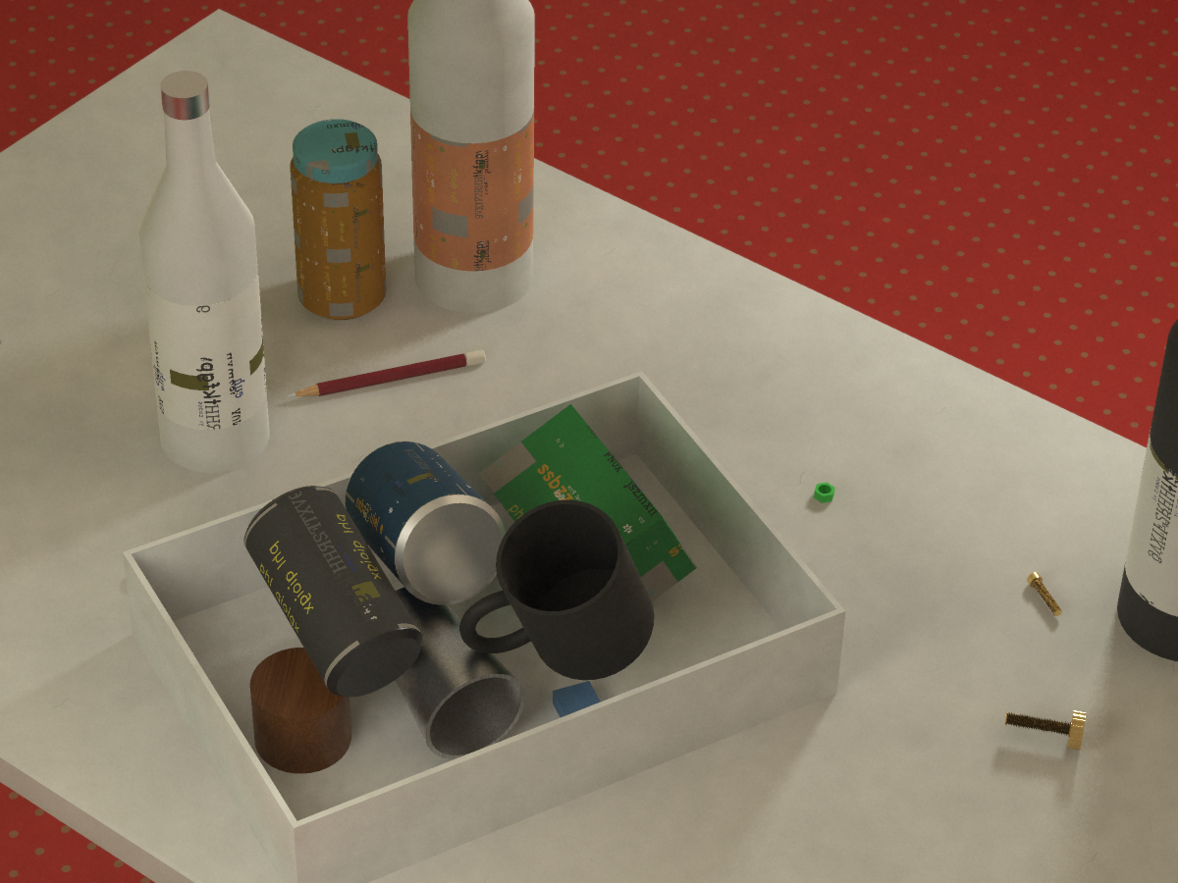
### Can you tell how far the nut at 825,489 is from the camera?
About 2.11 meters

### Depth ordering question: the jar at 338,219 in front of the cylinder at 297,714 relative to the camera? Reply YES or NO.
NO

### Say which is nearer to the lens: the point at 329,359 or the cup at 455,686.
The cup at 455,686

